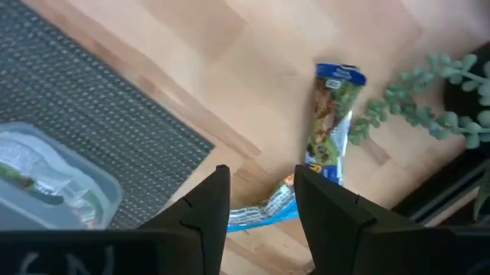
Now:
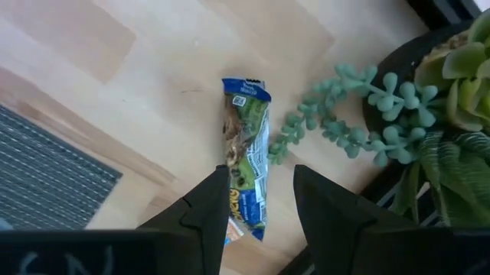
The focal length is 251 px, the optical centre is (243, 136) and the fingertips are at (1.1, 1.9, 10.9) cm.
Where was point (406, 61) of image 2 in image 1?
out of view
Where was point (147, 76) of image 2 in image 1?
[250, 59]
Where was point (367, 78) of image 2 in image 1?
[464, 66]
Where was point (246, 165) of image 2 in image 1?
[330, 143]
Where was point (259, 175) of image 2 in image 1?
[340, 153]
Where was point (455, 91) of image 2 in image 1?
out of view
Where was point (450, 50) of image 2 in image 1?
out of view
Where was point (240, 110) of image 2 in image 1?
[333, 92]
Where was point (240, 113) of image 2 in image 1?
[333, 95]
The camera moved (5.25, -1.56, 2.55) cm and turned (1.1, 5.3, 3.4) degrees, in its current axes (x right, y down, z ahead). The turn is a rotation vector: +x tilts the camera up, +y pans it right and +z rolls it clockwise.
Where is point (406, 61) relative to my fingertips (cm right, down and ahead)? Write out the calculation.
In image 1: out of view, so can't triangulate
Depth by eye ≈ 15.8 cm
Right of the camera ≈ 10.4 cm
Down from the camera ≈ -4.8 cm
Offset = (right, down, depth) - fingertips = (10.4, -4.8, 15.8) - (1.1, 1.9, 10.9) = (9.3, -6.7, 4.9) cm
Between the fingers? no
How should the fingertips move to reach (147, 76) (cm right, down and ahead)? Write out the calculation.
In image 1: (250, 59)
Lens distortion: small
Without the rotation = (250, 59) rotated by (-1.1, -5.3, -3.4) degrees = (222, 64)
Disparity in x = 222 - 147 = 75 px
Pixels from centre = 222 - 243 = -21 px
Depth = (focal length * move right - pixels from centre * move ahead) / disparity = (251 * 5.25 - (-21) * 2.55) / 75 = (1317.75 - (-53.55)) / 75 = 1371.3 / 75 = 18.3 cm
Right of the camera = (x - centre x) * depth / focal length = (147 - 243) * 18.3 / 251 = -7.0 cm
Down from the camera = (y - centre y) * depth / focal length = (76 - 136) * 18.3 / 251 = -4.4 cm
Offset = (right, down, depth) - fingertips = (-7.0, -4.4, 18.3) - (1.1, 1.9, 10.9) = (-8.1, -6.3, 7.4) cm
Between the fingers? no
